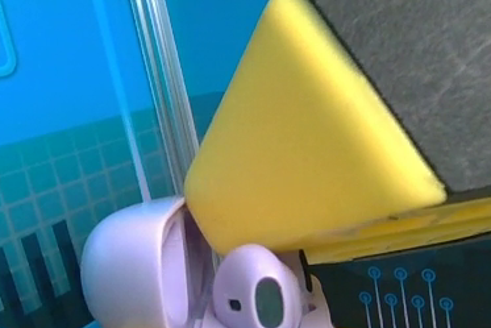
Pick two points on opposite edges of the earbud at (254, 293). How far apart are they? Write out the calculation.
Real size ≈ 1.3 cm
Endpoints: (212, 293), (300, 293)
Apparent size = 300 − 212 = 88 px
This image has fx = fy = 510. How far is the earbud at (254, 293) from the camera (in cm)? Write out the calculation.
Depth = focal length × real size ÷ apparent size = 510 × 1.3 ÷ 88 = 7.5 cm
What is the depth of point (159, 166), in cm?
77.0
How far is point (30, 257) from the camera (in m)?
0.591
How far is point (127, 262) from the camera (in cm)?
6.7
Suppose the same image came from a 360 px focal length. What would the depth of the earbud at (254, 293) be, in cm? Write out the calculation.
Depth = focal length × real size ÷ apparent size = 360 × 1.3 ÷ 88 = 5.3 cm
